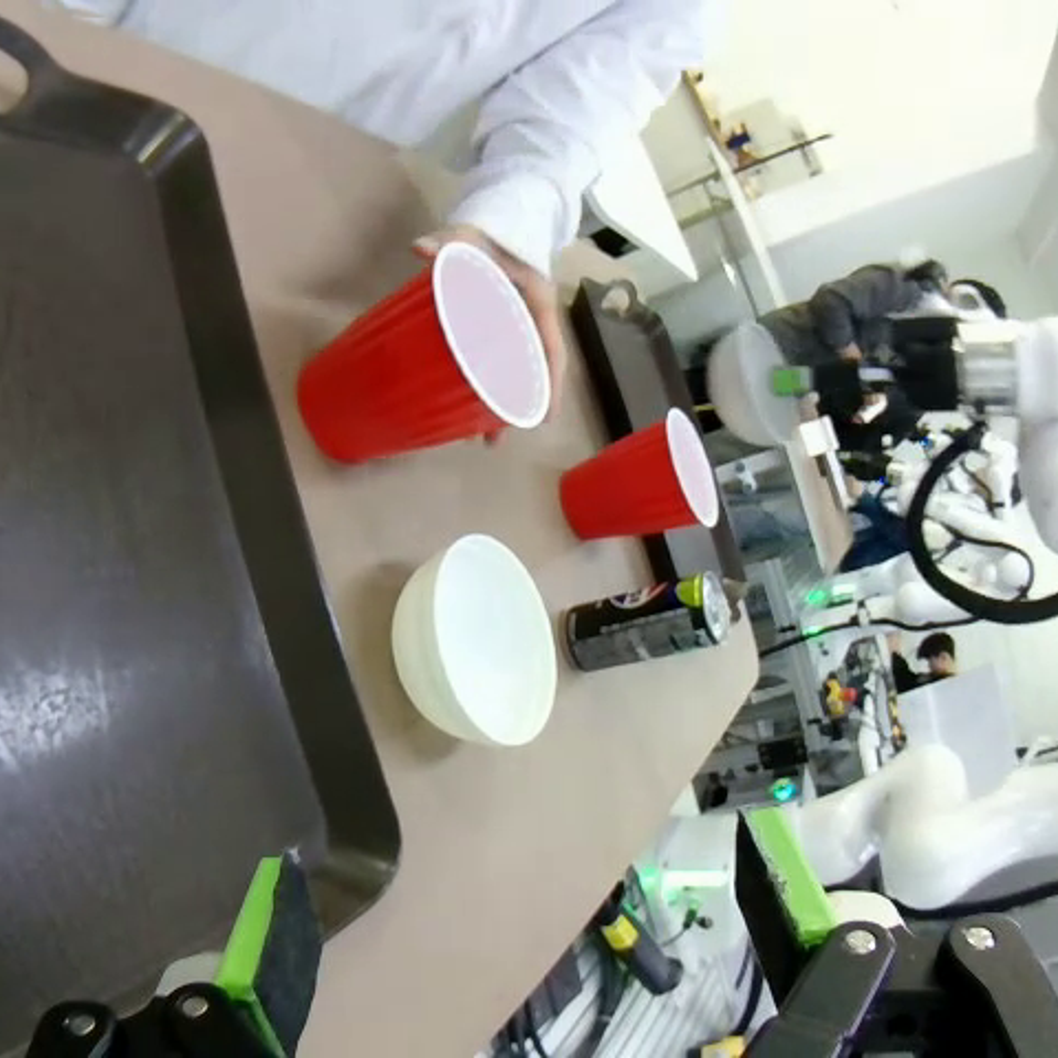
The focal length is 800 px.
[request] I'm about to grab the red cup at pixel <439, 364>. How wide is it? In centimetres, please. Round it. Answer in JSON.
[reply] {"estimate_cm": 8}
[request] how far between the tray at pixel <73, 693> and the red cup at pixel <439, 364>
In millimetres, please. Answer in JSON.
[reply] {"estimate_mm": 205}
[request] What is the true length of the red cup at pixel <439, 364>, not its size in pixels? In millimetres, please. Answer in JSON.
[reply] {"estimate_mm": 124}
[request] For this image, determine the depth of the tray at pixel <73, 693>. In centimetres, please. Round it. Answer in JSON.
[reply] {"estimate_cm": 26}
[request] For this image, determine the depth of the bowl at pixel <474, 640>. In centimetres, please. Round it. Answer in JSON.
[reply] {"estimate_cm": 43}
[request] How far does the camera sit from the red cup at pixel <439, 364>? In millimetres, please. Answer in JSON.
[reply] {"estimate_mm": 348}
